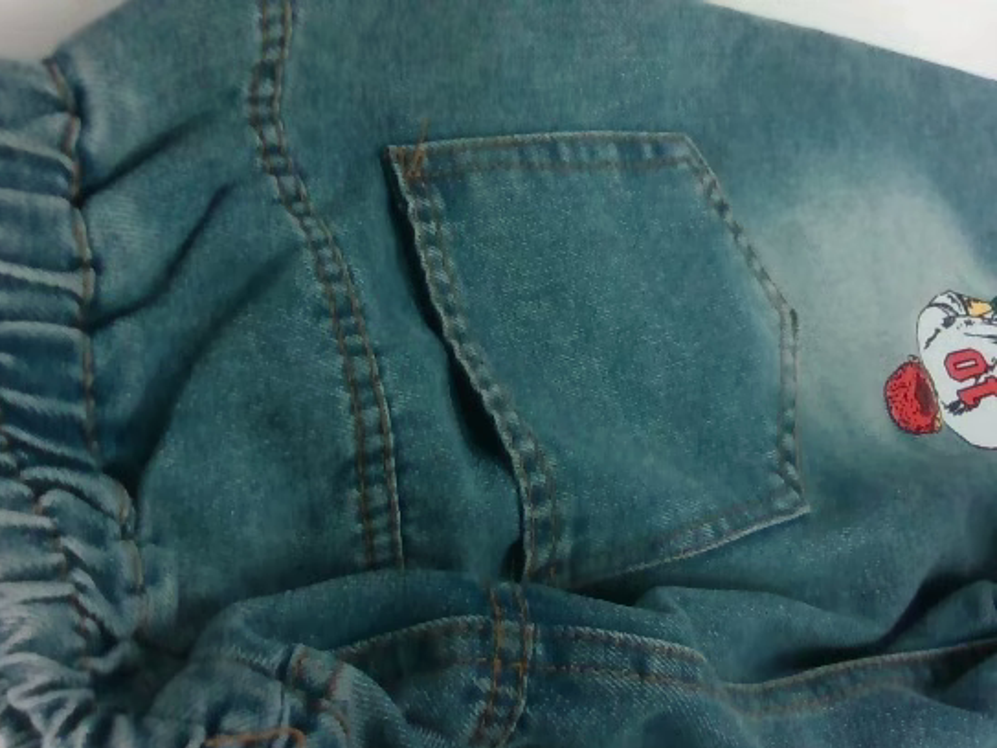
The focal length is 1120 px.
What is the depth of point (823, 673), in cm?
28.3
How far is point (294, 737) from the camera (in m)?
0.189
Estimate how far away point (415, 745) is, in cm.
20.9
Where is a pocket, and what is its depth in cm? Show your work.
Location: (619, 329)
Edge pixels: (554, 134), (693, 552)
Span in the image = √((693 - 554)² + (552 - 134)²) = 441 px
Physical span ≈ 11.4 cm
Distance = focal length × physical span / span in the image = 1120 × 11.4 / 441 = 29.0 cm
